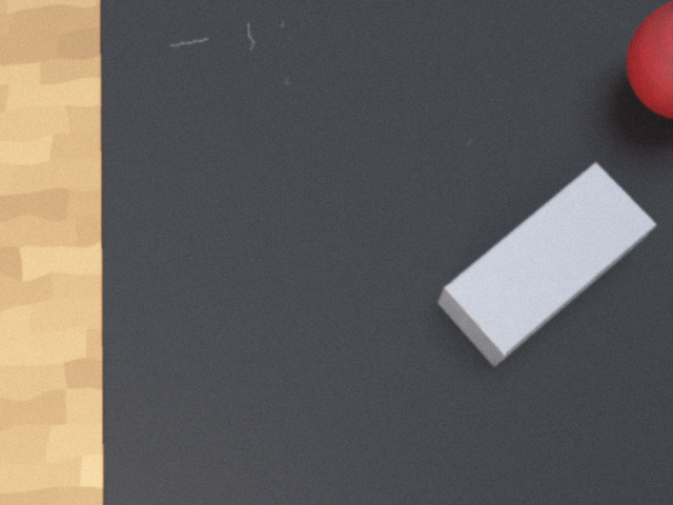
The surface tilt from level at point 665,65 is 51°.
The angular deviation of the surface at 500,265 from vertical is 90°.
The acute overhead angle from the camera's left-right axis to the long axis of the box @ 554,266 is 40°.
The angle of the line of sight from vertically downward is 16°.
